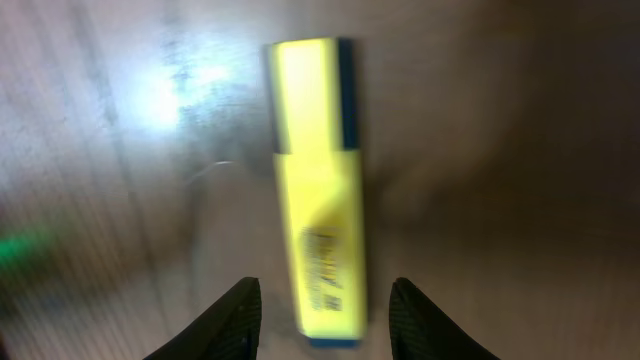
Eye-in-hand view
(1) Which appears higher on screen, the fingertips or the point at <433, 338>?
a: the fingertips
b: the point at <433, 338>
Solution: a: the fingertips
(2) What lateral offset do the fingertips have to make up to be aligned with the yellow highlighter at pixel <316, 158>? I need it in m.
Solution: 0.001 meters left
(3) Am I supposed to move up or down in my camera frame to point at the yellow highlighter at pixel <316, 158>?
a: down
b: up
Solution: b: up
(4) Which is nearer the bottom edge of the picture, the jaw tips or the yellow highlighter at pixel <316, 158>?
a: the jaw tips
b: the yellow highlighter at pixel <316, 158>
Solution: a: the jaw tips
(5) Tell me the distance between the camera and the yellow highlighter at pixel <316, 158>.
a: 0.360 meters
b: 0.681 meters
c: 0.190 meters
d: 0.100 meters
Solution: d: 0.100 meters
